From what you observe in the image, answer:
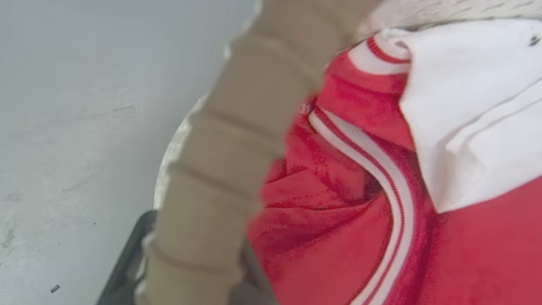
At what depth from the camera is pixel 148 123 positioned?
1.518 ft

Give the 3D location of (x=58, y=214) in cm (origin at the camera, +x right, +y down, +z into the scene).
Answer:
(-22.1, 6.3, 43.8)

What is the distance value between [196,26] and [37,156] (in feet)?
0.702

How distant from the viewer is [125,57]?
1.497ft

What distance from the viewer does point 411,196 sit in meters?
0.203

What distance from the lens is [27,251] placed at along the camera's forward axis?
0.430 m

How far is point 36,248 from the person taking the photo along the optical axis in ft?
1.417

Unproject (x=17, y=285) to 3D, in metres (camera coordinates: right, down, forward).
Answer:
(-0.265, 0.139, 0.427)

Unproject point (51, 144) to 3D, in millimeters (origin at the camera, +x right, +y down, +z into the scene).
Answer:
(-226, -10, 437)

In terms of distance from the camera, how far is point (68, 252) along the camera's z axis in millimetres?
439

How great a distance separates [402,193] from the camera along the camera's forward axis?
0.666 feet

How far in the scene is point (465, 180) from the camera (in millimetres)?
203

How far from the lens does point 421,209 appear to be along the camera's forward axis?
20.2 centimetres

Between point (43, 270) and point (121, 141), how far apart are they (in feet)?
0.529
